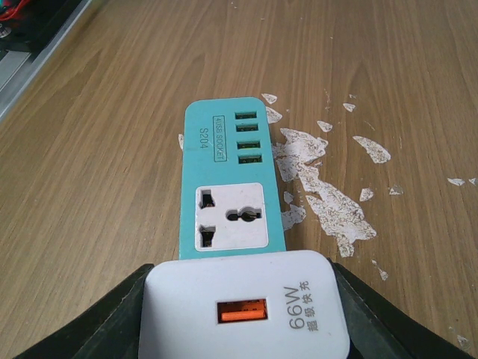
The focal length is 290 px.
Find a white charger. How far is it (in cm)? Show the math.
Position in the image: (267, 304)
Edge pixels: (143, 304), (340, 304)
Apparent size = 340 − 143 = 197 px
Actual size ≈ 5.0 cm
Depth = focal length × actual size / apparent size = 290 × 5.0 / 197 = 7.4 cm
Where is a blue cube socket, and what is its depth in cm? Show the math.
Position in the image: (229, 198)
Edge pixels: (182, 180), (274, 173)
Apparent size = √((274 − 182)² + (180 − 173)²) = 92 px
Actual size ≈ 4.7 cm
Depth = focal length × actual size / apparent size = 290 × 4.7 / 92 = 14.8 cm
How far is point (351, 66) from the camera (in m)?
0.235
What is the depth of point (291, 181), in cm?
18.3
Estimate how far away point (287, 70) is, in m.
0.235
